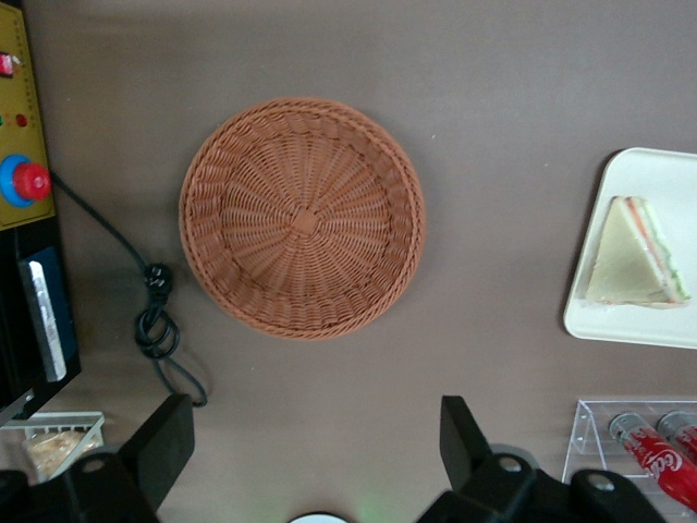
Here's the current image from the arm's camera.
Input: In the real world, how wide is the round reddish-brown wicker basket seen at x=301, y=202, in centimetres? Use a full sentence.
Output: For the round reddish-brown wicker basket seen at x=301, y=202, the width is 29.0 cm.
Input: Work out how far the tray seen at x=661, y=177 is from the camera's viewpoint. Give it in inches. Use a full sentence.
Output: The camera is separated from the tray seen at x=661, y=177 by 21.4 in.
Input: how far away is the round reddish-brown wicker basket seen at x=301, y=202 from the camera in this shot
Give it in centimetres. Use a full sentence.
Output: Relative to the camera, the round reddish-brown wicker basket seen at x=301, y=202 sits at a depth of 53.3 cm.
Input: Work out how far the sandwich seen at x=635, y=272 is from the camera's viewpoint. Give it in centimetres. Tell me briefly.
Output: The sandwich seen at x=635, y=272 sits 51.8 cm from the camera.
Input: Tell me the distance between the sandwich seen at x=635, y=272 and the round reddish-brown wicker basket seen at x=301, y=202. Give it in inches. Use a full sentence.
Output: As the crow flies, the sandwich seen at x=635, y=272 to the round reddish-brown wicker basket seen at x=301, y=202 is 16.7 in.
